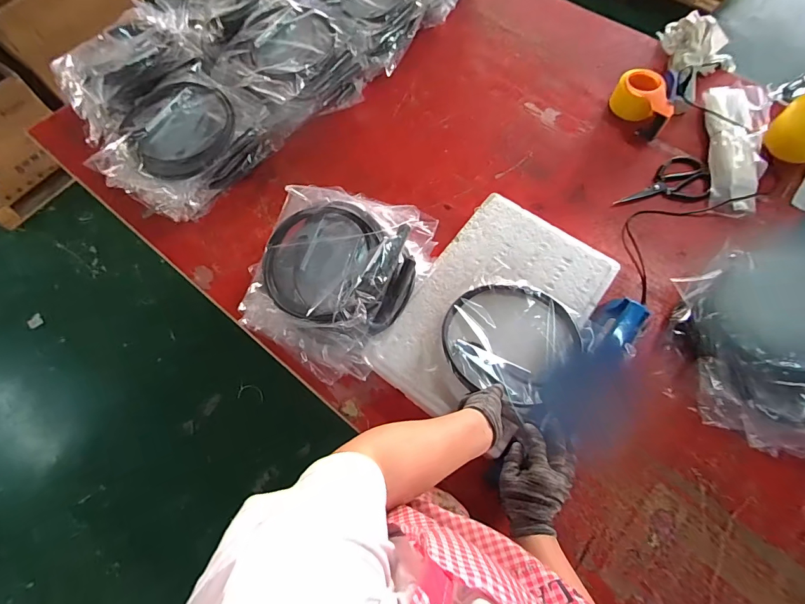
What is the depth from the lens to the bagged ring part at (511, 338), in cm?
66.9
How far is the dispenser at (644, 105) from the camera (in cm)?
94.3
